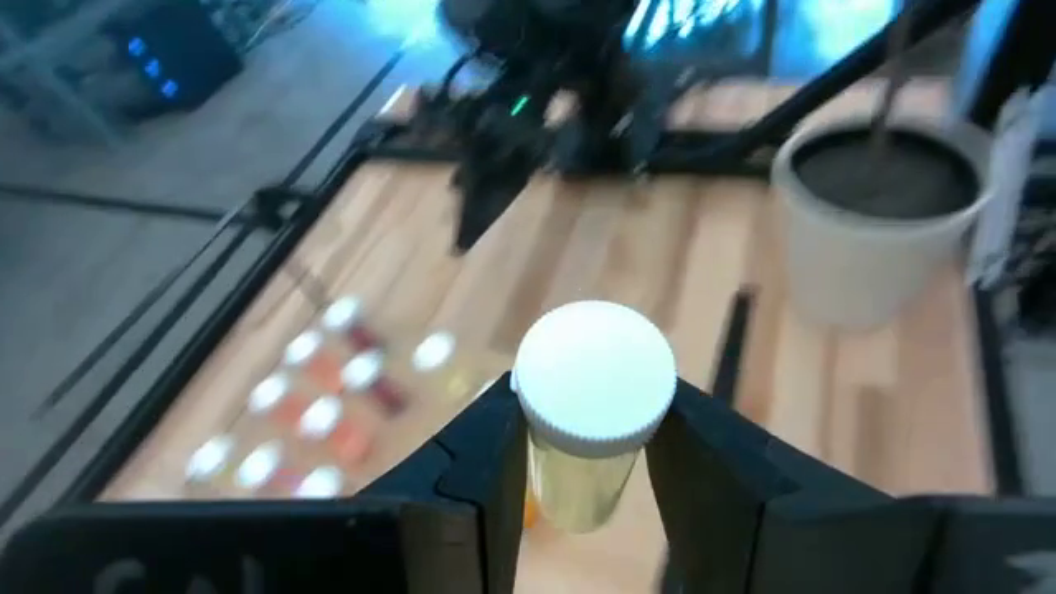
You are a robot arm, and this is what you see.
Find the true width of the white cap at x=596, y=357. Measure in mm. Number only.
25

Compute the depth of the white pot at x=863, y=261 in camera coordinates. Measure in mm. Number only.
366

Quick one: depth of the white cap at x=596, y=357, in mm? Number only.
85

